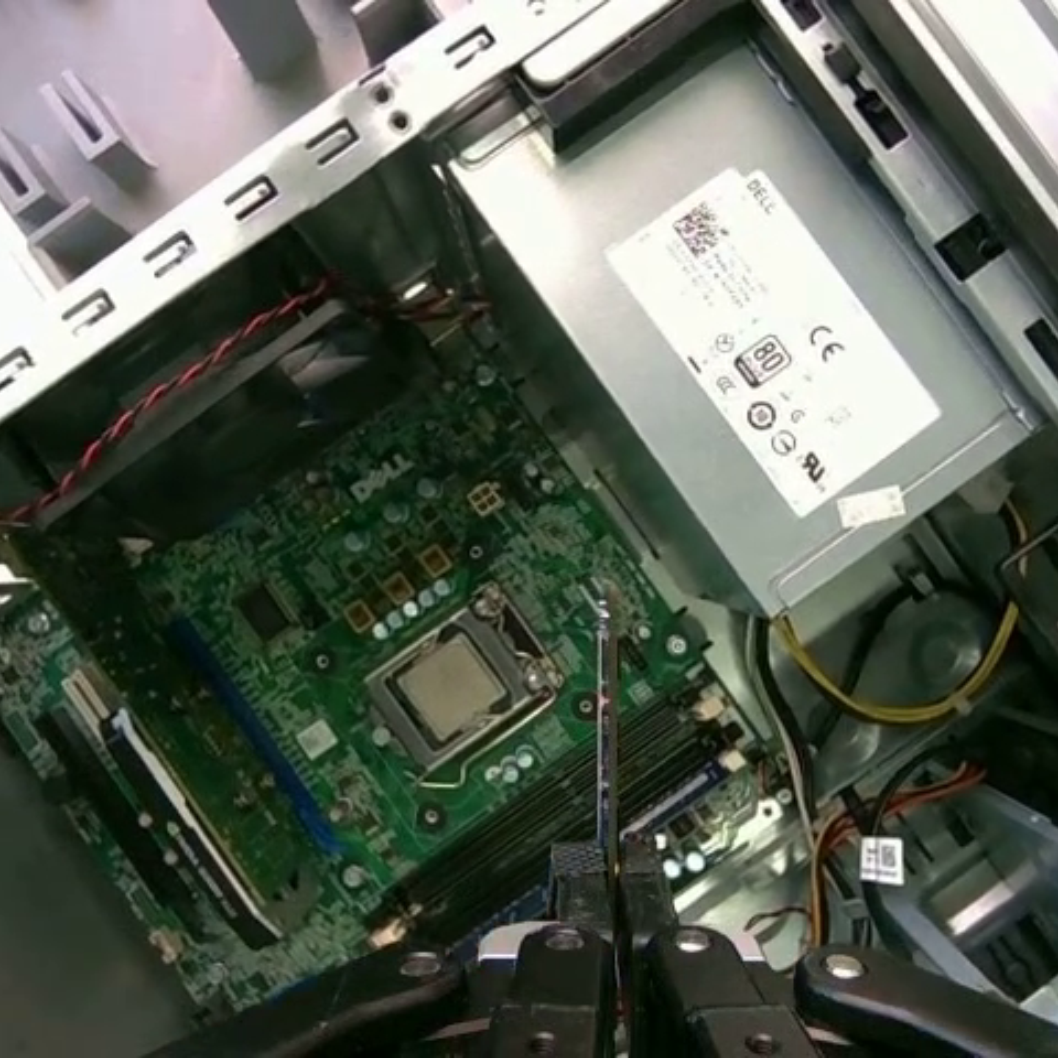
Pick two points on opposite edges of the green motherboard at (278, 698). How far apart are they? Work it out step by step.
Real size ≈ 24.3 cm
Opposite edges: (69, 807), (611, 526)
Apparent size = √((611 - 69)² + (807 - 526)²) = 611 px
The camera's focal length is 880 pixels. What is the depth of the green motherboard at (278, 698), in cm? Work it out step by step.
Distance from the camera = focal length · real size / apparent size = 880 · 24.3 / 611 = 35.0 cm
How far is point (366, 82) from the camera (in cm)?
19.5
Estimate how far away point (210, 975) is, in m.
0.339
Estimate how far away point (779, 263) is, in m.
0.207
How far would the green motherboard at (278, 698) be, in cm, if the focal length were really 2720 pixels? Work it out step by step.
Distance from the camera = focal length · real size / apparent size = 2720 · 24.3 / 611 = 108.2 cm
